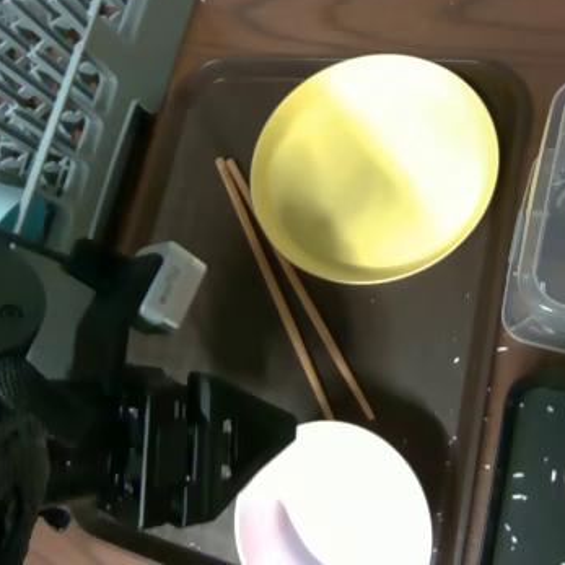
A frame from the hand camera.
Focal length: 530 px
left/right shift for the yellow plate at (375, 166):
0.056 m to the right
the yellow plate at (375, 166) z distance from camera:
0.411 m
